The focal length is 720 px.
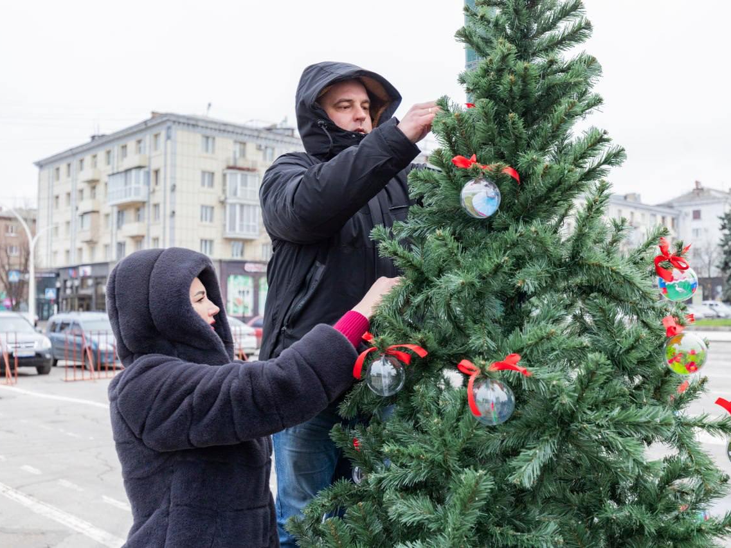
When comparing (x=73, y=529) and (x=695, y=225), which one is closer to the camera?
(x=73, y=529)

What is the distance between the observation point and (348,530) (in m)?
1.73

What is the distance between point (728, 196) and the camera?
7800 centimetres

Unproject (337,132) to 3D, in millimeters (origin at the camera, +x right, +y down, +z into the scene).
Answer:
(-87, -446, 2267)

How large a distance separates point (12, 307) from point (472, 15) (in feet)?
180

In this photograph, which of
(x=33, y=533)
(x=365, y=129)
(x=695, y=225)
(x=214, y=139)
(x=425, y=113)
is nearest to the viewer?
(x=425, y=113)

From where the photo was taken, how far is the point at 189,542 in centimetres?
187

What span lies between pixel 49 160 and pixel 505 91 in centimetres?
6100

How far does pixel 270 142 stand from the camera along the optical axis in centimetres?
4809

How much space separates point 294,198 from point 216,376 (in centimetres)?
52

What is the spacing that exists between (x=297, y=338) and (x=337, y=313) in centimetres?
14

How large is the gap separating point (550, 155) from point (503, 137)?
120 millimetres

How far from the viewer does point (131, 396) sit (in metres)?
1.86

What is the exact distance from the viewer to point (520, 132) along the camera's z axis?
1681 mm

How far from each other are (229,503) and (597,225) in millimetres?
1203

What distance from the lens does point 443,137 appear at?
68.4 inches

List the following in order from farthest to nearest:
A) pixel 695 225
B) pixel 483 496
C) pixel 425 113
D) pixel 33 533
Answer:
pixel 695 225 → pixel 33 533 → pixel 425 113 → pixel 483 496

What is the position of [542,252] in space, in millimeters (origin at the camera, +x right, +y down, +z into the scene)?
(397, -49, 1608)

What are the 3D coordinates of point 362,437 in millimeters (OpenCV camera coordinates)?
(-8, 419, 1844)

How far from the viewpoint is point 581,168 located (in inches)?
65.3

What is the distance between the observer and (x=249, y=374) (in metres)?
1.83

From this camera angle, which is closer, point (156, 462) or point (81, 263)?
point (156, 462)

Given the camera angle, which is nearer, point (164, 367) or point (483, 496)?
point (483, 496)
